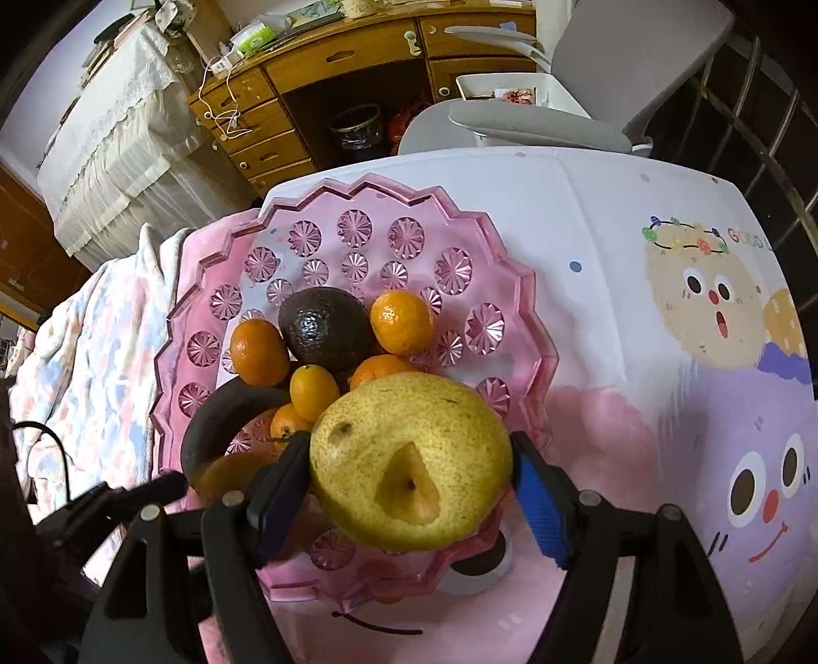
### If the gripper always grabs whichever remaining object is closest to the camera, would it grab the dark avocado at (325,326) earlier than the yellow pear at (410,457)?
No

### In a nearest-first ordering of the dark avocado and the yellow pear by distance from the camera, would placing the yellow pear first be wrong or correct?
Correct

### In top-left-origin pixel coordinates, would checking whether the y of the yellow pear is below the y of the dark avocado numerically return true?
No

